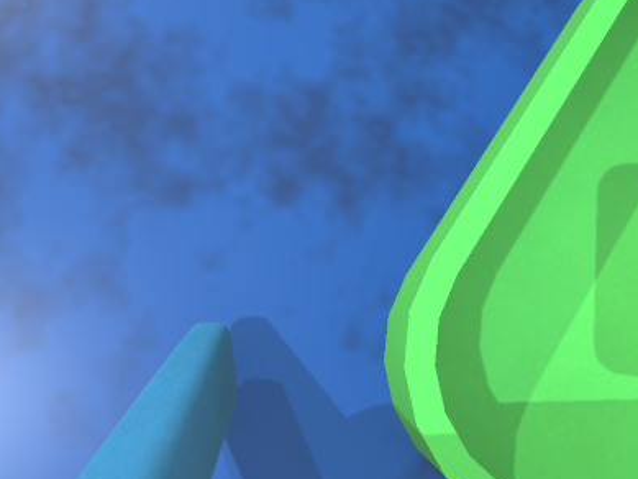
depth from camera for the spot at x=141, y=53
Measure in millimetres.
Around 122mm.

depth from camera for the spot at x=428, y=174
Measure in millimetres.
Around 120mm.

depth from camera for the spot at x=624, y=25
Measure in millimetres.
Around 122mm.

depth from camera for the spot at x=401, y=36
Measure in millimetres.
Around 124mm.

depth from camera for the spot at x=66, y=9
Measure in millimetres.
Around 123mm.

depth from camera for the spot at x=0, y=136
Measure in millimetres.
Around 119mm.

